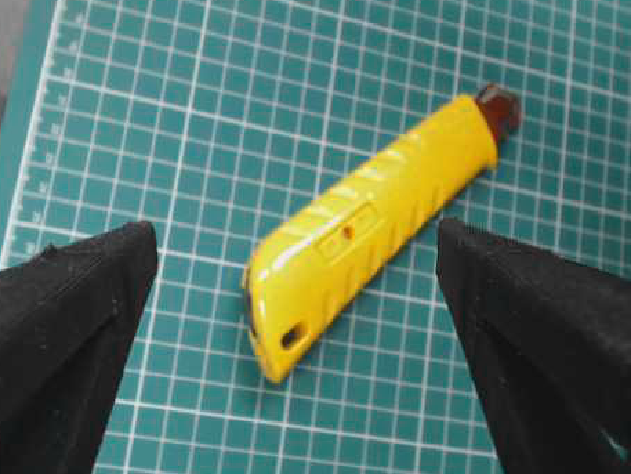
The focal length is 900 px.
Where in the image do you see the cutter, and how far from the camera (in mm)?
(379, 221), 297 mm

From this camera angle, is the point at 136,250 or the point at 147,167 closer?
the point at 136,250

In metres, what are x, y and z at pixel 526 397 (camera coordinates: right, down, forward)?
(0.030, 0.023, 0.130)

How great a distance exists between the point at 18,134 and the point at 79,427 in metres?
0.178

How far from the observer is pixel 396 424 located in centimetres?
30.8

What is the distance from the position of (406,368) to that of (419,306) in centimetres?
2.2

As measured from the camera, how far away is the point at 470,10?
342mm

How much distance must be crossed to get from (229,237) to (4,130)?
7.9 cm

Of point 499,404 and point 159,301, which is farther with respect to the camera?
point 159,301

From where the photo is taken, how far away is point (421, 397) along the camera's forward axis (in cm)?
31.3

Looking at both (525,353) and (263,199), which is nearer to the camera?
(525,353)

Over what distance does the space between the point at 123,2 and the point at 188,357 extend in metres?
0.120

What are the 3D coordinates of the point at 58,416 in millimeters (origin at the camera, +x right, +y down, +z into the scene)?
(-35, 24, 120)

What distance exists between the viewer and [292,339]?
0.289 meters

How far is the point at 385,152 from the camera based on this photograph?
1.012 feet

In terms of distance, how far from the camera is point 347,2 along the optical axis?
325 mm

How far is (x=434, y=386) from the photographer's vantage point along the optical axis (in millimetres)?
315

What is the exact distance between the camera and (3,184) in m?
0.276
